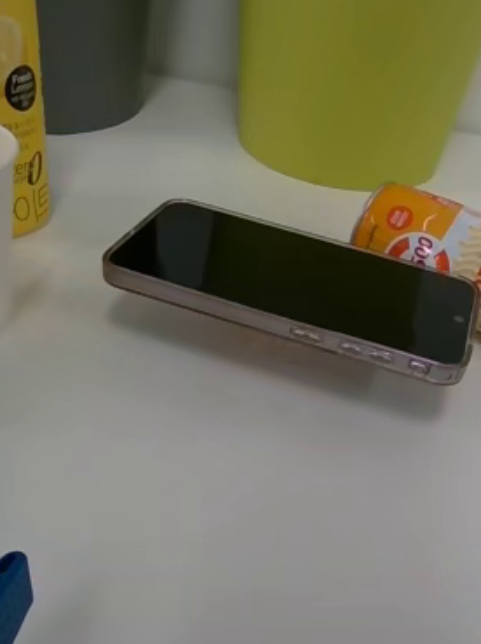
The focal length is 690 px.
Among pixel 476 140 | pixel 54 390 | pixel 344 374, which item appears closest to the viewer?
pixel 54 390

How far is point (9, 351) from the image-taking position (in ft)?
1.002

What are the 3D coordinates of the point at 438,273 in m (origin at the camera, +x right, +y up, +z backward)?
(0.095, 0.023, -0.325)

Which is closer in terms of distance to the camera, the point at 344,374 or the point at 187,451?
the point at 187,451

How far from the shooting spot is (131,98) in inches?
20.99

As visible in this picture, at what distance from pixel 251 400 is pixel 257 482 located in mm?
47

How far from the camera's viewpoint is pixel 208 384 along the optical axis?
0.984 feet

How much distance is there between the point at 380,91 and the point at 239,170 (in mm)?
111

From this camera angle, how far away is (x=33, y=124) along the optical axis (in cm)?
35.9

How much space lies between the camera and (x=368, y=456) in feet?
0.900

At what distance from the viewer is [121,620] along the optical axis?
0.207 metres

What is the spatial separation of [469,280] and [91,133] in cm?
30.9

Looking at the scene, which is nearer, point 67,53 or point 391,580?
point 391,580

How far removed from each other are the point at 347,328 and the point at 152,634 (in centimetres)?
13.8

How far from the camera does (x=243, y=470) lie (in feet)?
0.859

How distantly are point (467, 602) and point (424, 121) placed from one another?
13.27 inches

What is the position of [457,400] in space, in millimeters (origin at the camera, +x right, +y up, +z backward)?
(100, -36, -309)

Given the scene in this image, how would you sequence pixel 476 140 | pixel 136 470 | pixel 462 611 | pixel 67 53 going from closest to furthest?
pixel 462 611 < pixel 136 470 < pixel 67 53 < pixel 476 140

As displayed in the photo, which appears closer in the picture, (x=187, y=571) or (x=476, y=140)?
(x=187, y=571)

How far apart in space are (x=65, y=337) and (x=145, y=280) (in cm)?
5.2

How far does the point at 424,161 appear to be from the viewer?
491mm

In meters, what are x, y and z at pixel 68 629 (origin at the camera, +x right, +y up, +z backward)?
(-0.052, -0.093, -0.204)

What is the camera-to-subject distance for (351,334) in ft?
0.906
